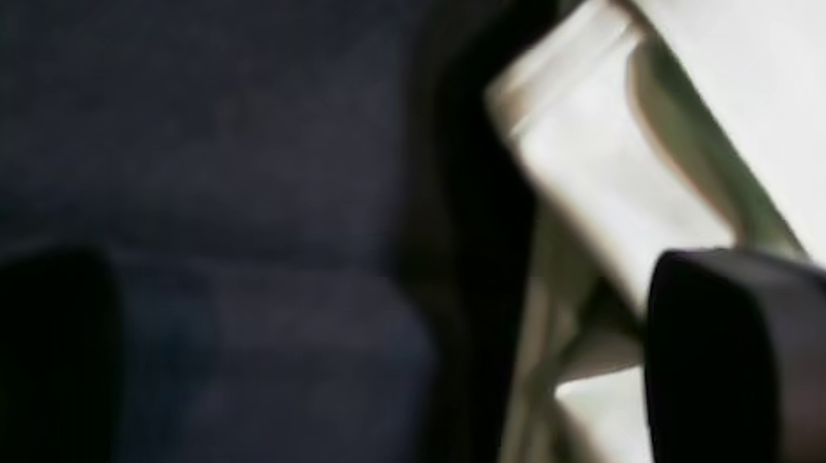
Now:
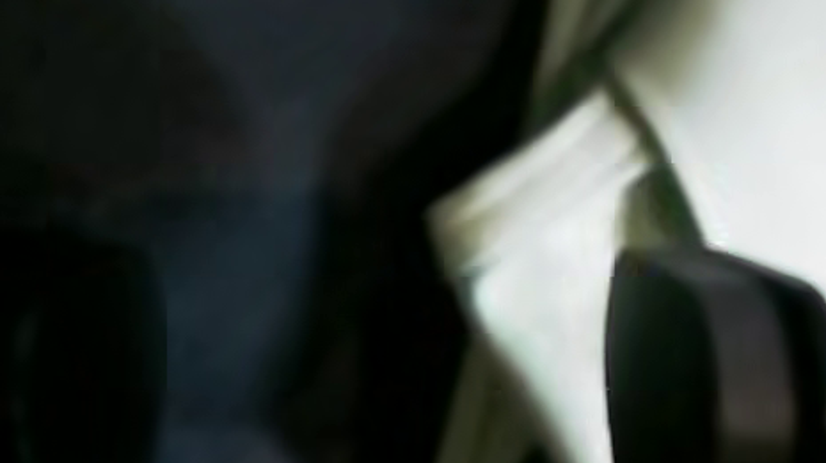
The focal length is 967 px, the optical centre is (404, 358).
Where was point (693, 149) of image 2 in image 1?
[678, 27]
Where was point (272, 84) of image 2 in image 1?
[362, 17]
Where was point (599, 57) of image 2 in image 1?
out of view
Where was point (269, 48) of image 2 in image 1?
out of view
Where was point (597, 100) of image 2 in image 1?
out of view
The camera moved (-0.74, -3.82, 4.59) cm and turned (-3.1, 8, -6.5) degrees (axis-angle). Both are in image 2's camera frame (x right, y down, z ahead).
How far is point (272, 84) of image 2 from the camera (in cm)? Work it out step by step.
Match in image 1: (362, 17)
Lens distortion: small
With the camera's turn undone = (362, 17) rotated by (3.1, -8, 6.5) degrees = (267, -59)
Parallax in y = -59 - 84 = -143 px
Pixels from centre = -59 - 358 = -417 px
Depth = (focal length * move down - pixels from centre * move ahead) / parallax = (967 * (-3.82) - (-417) * 4.59) / (-143) = (-3693.94 - (-1914.03)) / (-143) = -1779.91 / (-143) = 12.4 cm
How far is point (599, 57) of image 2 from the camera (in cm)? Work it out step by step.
Match in image 1: out of view, so can't triangulate
Depth by eye: about 13.5 cm
